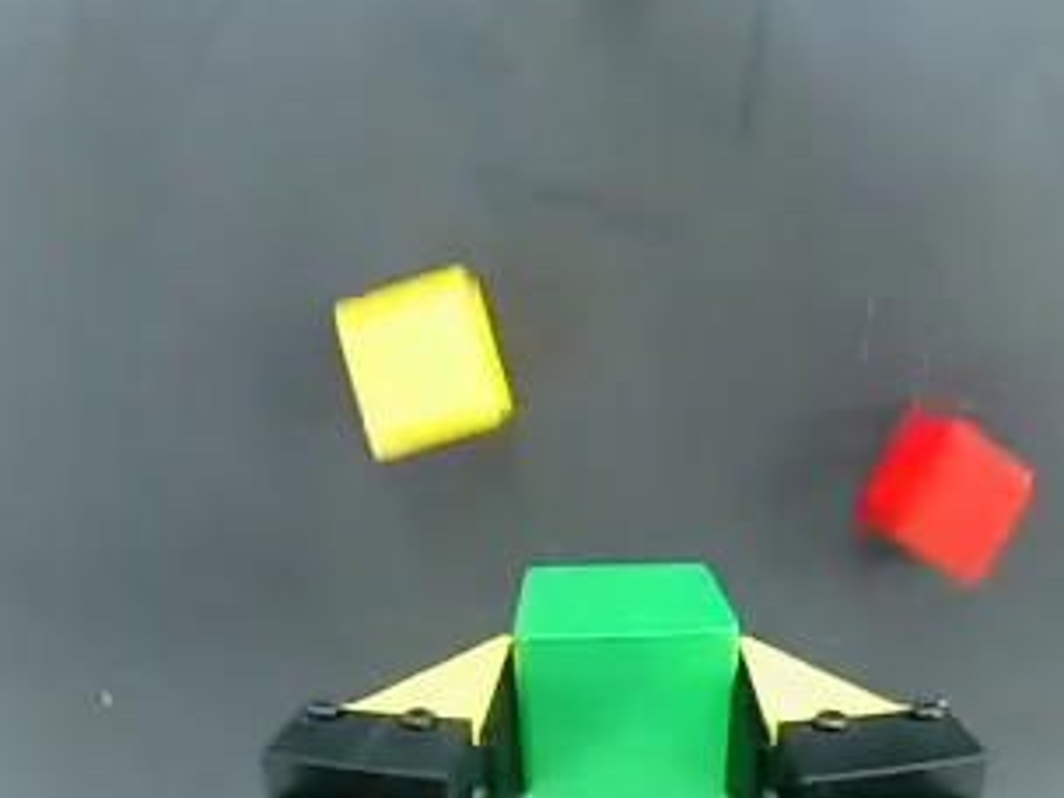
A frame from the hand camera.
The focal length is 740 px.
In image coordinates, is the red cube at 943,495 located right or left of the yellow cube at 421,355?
right
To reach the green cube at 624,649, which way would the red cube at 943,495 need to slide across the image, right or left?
left
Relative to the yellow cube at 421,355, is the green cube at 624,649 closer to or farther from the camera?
closer
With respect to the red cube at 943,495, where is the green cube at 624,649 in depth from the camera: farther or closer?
closer
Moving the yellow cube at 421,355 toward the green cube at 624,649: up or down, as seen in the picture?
down
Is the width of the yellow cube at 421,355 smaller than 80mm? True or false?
true
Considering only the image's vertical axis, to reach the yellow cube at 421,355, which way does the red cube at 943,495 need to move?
up
